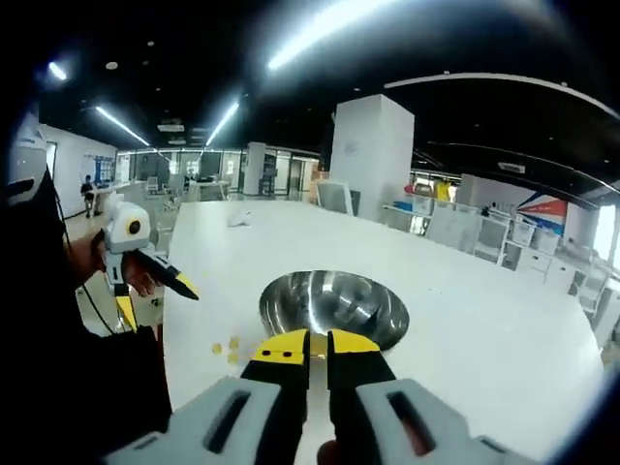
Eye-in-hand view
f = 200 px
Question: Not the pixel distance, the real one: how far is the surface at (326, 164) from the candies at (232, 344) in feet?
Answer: About 12.9 ft.

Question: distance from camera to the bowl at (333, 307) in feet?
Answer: I'd say 1.0 ft.

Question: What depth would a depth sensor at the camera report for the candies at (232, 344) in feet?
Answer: 0.8 ft.

